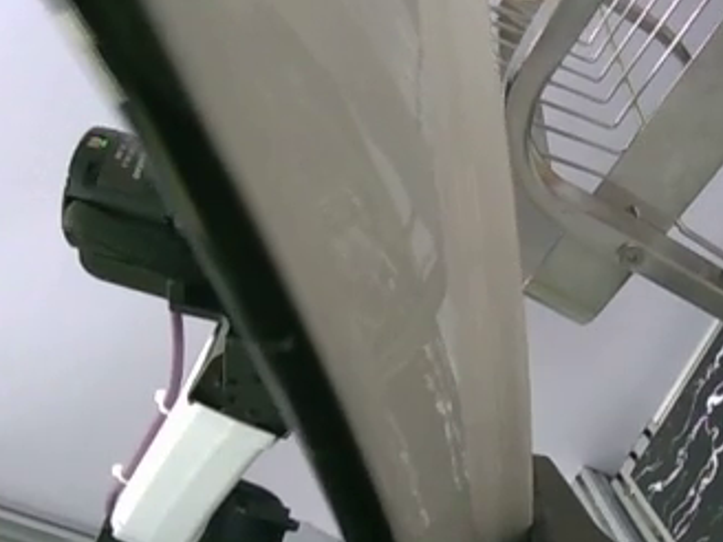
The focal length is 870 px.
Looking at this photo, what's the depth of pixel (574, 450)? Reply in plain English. About 0.956 m.
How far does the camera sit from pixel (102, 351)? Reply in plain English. Somewhere near 0.885 m.
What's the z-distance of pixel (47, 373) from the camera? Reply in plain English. 0.892 m from the camera.
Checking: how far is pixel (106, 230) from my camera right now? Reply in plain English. Its depth is about 0.408 m.
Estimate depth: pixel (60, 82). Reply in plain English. Depth: 0.810 m.
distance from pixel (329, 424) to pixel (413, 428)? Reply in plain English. It comes to 0.016 m.
